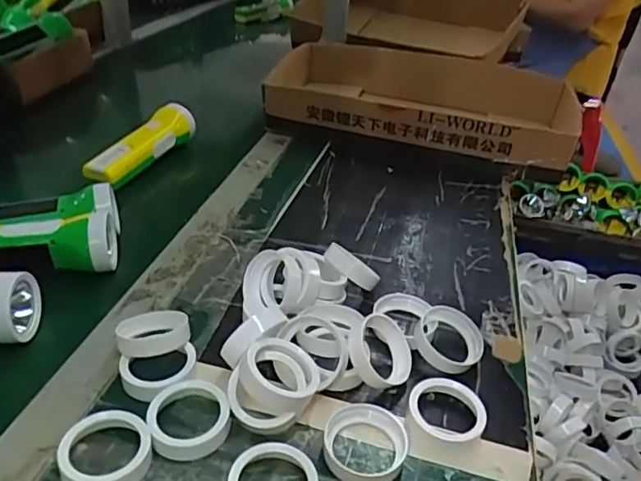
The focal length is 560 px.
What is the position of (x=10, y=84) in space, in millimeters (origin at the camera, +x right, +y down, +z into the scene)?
(-429, -216, 774)

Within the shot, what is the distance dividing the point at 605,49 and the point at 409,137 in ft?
5.92

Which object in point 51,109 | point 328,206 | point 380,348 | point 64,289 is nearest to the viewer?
point 380,348

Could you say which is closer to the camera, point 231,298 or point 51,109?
point 231,298

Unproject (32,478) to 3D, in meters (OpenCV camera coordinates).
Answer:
(-0.172, 0.142, 0.334)

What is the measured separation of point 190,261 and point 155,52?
83.1 centimetres

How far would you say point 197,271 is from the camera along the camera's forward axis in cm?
51.7

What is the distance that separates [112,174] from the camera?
615 mm

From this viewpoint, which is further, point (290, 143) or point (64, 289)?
point (290, 143)

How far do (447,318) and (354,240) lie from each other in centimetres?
15.4

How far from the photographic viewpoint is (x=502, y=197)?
2.308 ft

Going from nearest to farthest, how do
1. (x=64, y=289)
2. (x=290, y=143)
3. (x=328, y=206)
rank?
(x=64, y=289) < (x=328, y=206) < (x=290, y=143)

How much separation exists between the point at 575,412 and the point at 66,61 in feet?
2.92

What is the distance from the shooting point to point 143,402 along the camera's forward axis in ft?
1.29

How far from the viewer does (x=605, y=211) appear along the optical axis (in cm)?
104.6

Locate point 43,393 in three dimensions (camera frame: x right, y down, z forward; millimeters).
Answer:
(-191, 105, 385)

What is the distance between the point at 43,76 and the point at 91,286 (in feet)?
1.56

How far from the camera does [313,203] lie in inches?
25.15

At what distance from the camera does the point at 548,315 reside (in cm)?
77.6

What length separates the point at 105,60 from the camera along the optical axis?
110.4 centimetres

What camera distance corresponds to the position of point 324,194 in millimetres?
658

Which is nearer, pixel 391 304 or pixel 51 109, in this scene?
pixel 391 304

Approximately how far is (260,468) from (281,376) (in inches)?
2.55
